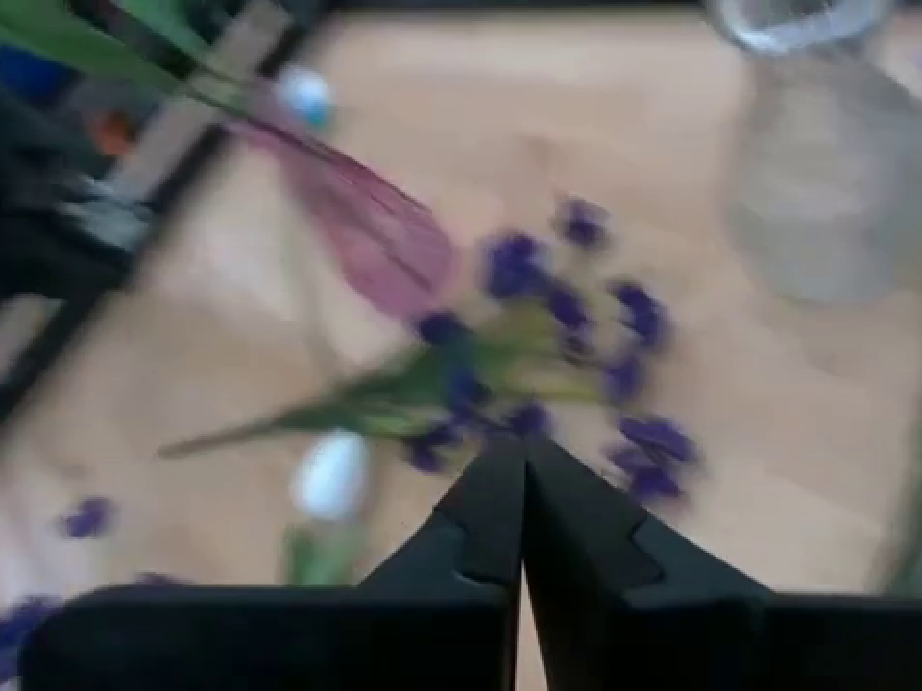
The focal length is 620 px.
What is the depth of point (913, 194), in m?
0.216
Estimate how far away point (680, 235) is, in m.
0.326
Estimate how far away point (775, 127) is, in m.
0.201
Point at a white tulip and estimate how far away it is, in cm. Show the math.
Location: (333, 473)
Opposite edges: (330, 434), (330, 521)
Size in the image = 521 - 434 = 87 px
Physical size: about 4.6 cm
Distance = focal length * physical size / size in the image = 620 * 4.6 / 87 = 32.8 cm
